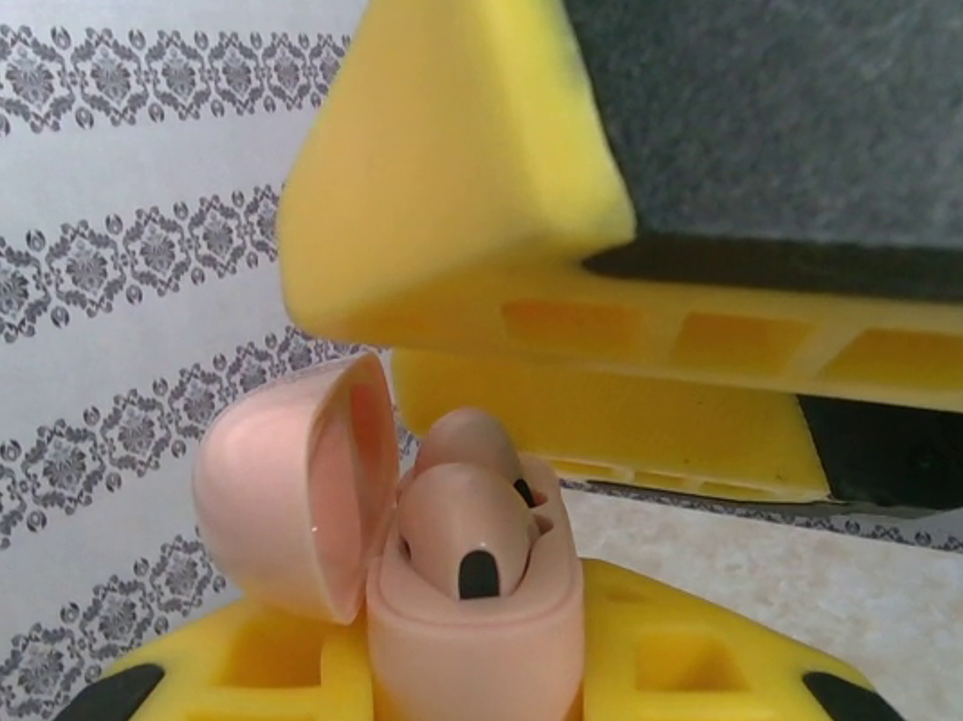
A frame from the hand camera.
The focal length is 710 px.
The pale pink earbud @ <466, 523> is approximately 1.4 cm in width.
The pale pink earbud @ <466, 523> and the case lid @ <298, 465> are 1.6 cm apart.
